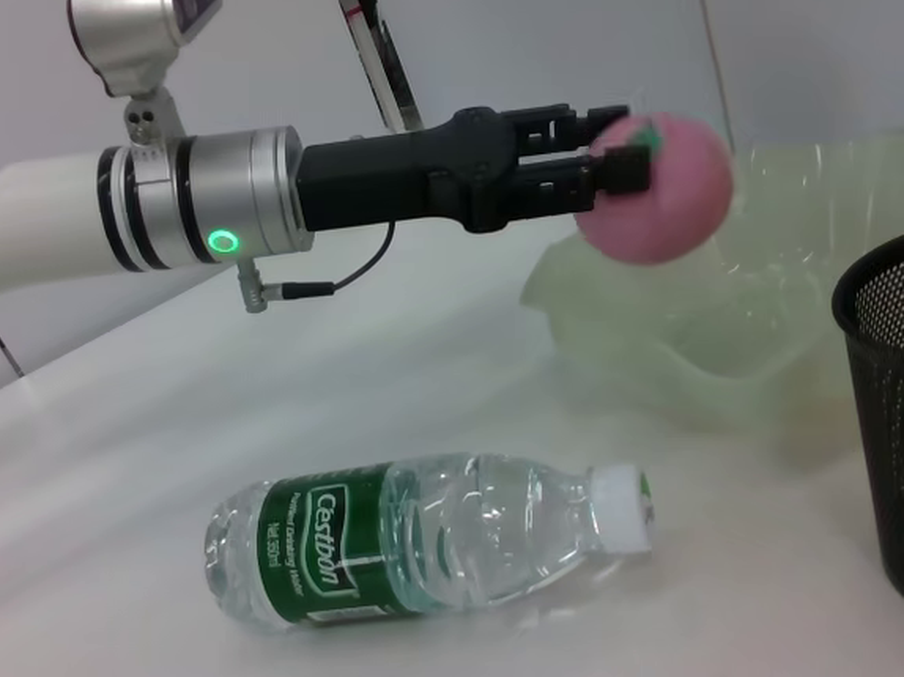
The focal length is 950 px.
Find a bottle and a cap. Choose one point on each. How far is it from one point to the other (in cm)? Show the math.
Bottle: at (454, 531), depth ~ 36.2 cm
Cap: at (618, 487), depth ~ 35.2 cm
Gap across the image ~ 6.3 cm
Depth gap = 36.2 - 35.2 = 1.0 cm
Straight-line distance = sqrt(gap across the image**2 + depth gap**2) = sqrt(6.3**2 + 1.0**2) = 6.4 cm
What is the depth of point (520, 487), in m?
0.367
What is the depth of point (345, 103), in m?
0.906
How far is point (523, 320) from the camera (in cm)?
59.4
